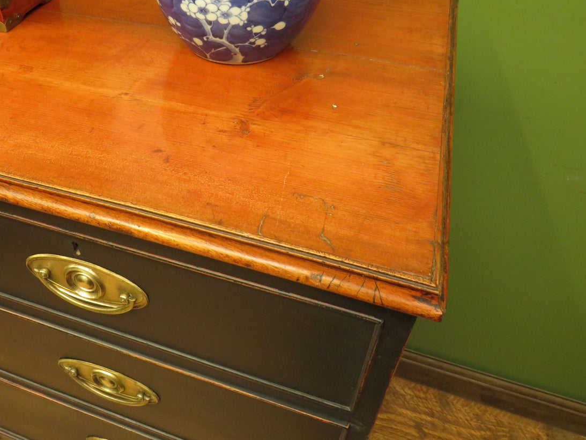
**Tell me the distance from the viewpoint to the chest drawer near (164, 284). A rough figure will do. Write numbers in words.**
sixty-two centimetres

**checking depth order, the surface at (352, 338) or the surface at (312, 64) nearer the camera?**
the surface at (352, 338)

**Determine the distance from the chest drawer near (164, 284) to the surface at (352, 338). A rough figure will do. Write numbers in words.**
seventeen centimetres

